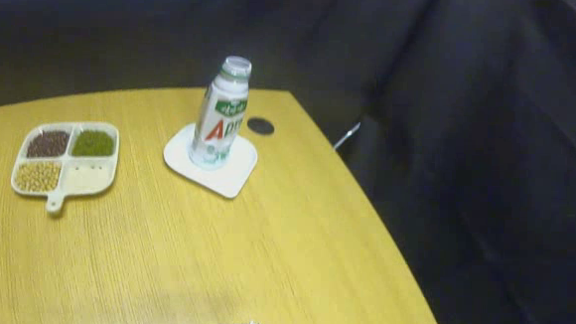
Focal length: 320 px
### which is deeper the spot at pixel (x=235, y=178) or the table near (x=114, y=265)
The spot at pixel (x=235, y=178)

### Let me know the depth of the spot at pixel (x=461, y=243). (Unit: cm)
70.5 centimeters

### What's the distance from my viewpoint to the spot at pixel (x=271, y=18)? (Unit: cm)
59.9 centimeters

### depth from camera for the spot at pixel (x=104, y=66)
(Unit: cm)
51.9 centimeters

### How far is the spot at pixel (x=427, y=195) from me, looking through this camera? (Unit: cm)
78.2 centimeters

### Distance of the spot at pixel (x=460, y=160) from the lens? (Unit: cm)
69.3 centimeters

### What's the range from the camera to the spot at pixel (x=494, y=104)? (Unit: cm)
60.1 centimeters

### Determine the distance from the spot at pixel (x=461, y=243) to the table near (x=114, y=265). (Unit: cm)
76.3 centimeters

